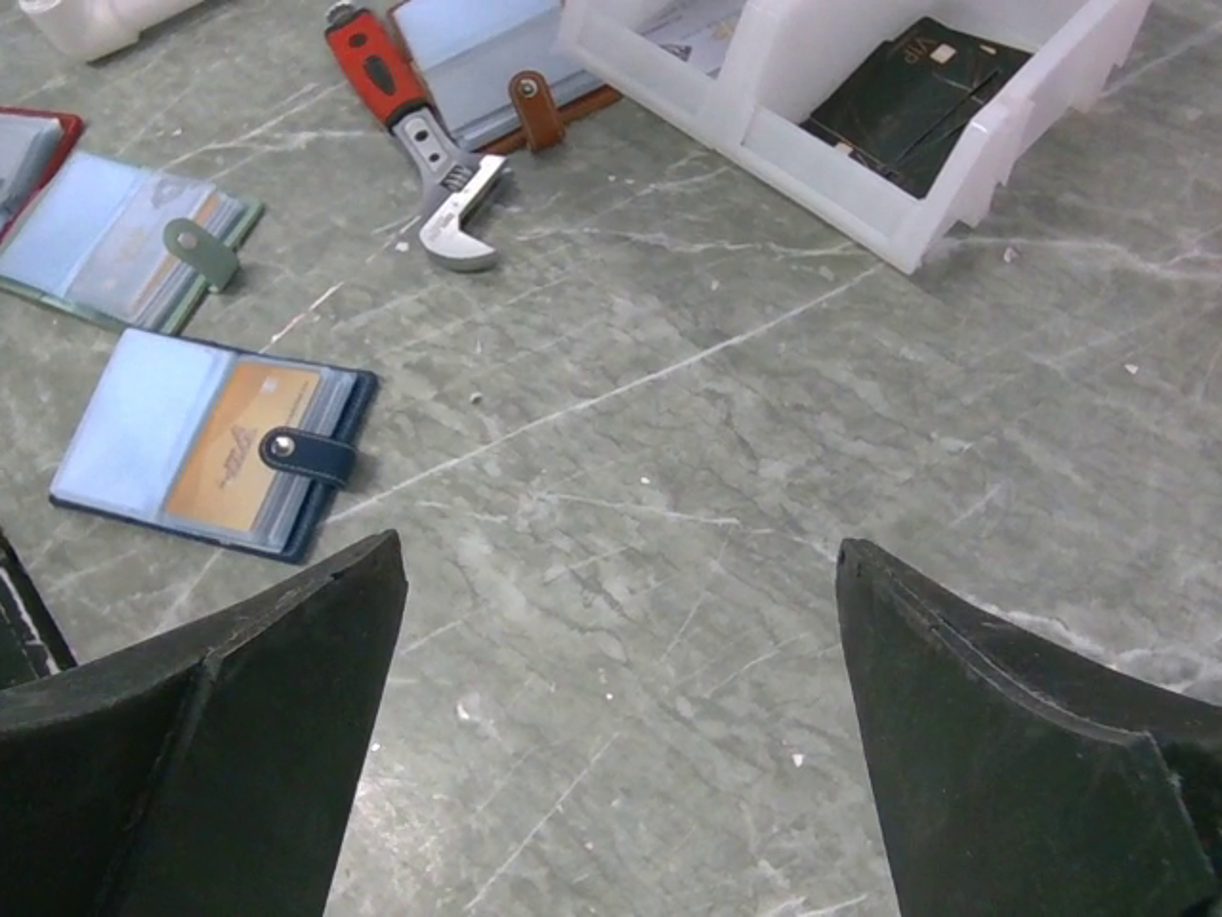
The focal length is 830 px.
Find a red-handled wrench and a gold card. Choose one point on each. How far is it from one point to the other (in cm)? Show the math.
Red-handled wrench: at (461, 176), depth ≈ 45.4 cm
Gold card: at (224, 482), depth ≈ 39.9 cm
Gap in the image plane ≈ 19.5 cm
Depth gap = 45.4 - 39.9 = 5.5 cm
Distance = √(gap in the image plane² + depth gap²) = √(19.5² + 5.5²) = 20.3 cm
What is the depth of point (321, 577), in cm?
11.9
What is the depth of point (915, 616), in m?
0.105
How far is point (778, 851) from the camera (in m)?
0.309
